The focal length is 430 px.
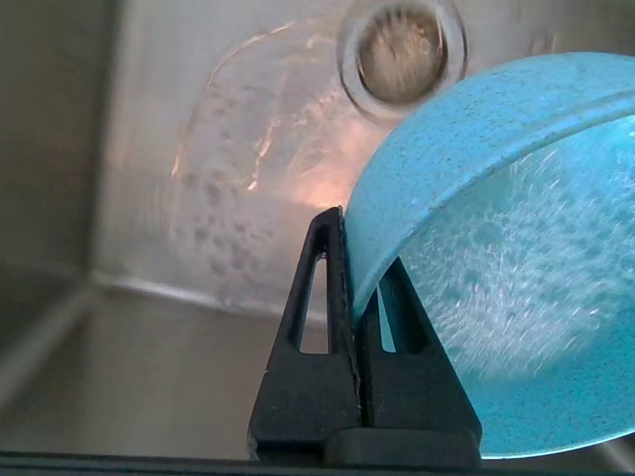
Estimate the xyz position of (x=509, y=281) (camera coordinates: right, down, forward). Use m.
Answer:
(0.085, 0.020, 0.192)

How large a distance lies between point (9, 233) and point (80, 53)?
133 millimetres

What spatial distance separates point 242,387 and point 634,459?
328 millimetres

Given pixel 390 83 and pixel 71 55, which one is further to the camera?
pixel 390 83

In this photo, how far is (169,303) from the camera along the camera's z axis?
41.0 cm

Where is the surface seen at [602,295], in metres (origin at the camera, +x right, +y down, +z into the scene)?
(0.120, 0.024, 0.183)

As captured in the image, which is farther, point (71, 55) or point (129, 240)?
point (129, 240)

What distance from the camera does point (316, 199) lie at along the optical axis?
41.5 centimetres

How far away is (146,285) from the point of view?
1.361ft

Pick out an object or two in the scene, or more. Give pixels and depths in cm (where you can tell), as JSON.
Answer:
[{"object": "wet bowl", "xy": [539, 264]}, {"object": "drain", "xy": [400, 55], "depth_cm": 38.2}]

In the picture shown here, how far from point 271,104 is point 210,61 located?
0.062 m

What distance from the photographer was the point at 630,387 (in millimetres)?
174

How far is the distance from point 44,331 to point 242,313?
0.172 m

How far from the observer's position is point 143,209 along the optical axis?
395 mm

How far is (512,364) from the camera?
0.194m

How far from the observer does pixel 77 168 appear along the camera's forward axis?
1.086 feet

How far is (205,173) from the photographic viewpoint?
39.2 centimetres

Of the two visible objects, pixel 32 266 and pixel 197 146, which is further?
pixel 197 146
